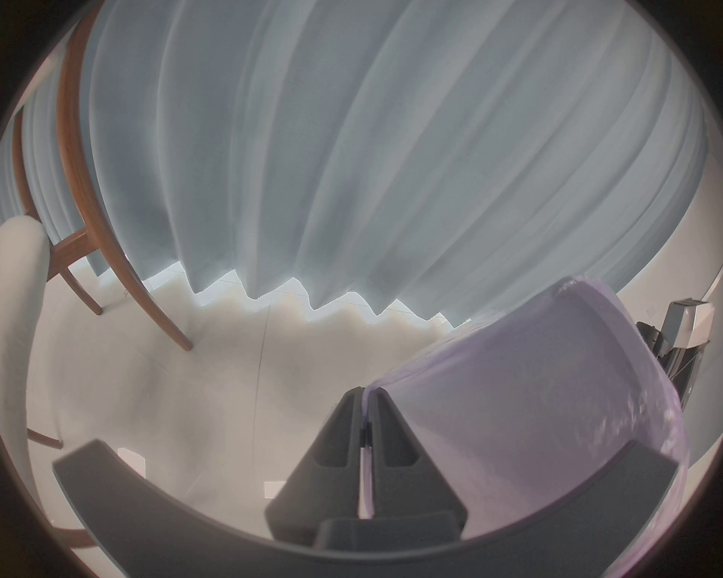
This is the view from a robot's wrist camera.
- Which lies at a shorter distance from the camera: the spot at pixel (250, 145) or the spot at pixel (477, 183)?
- the spot at pixel (250, 145)
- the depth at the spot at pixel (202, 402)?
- 33.6 centimetres
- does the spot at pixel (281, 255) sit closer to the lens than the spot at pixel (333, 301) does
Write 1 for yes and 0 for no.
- 1
